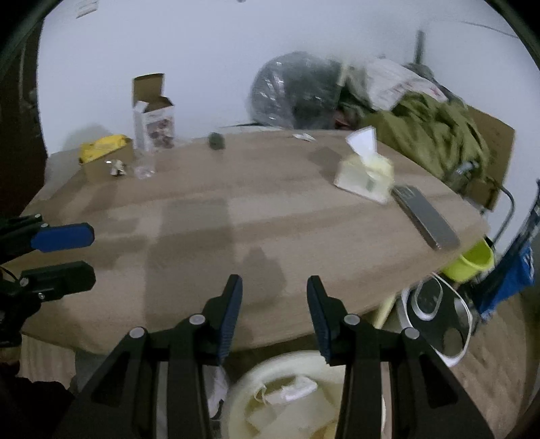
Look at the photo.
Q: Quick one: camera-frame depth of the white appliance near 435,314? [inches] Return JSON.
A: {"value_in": 19.9}
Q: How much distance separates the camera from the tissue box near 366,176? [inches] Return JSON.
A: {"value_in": 12.0}
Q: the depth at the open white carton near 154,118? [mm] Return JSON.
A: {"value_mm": 392}
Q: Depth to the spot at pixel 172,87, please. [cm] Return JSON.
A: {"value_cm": 59.3}
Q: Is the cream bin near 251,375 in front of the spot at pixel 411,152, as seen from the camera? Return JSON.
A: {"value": true}
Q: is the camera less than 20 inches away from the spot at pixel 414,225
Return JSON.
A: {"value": true}
